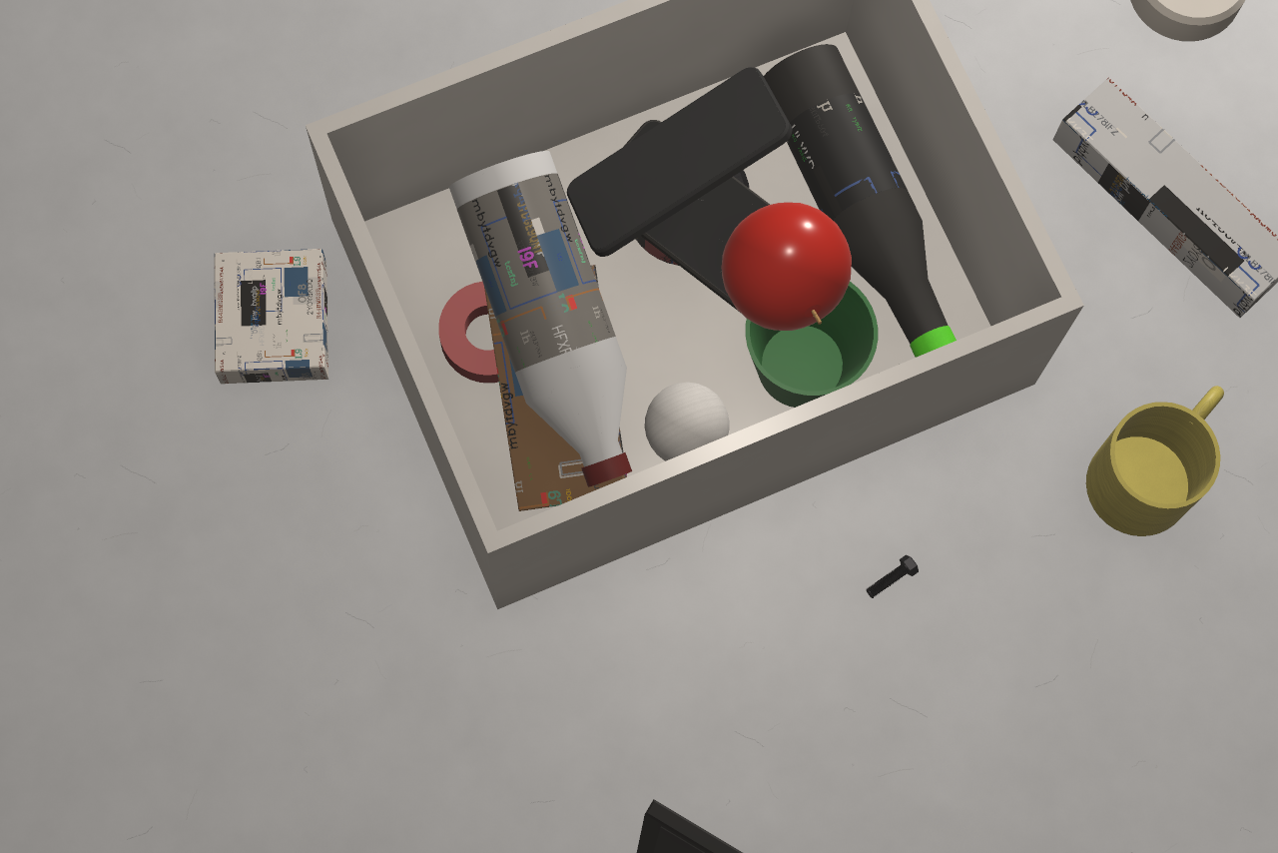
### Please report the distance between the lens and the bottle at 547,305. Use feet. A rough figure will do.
about 5ft

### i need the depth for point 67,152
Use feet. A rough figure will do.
about 6ft

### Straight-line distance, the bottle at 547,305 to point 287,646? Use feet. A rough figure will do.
about 1ft

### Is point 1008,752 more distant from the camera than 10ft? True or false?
false

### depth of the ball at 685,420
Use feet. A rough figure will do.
about 5ft

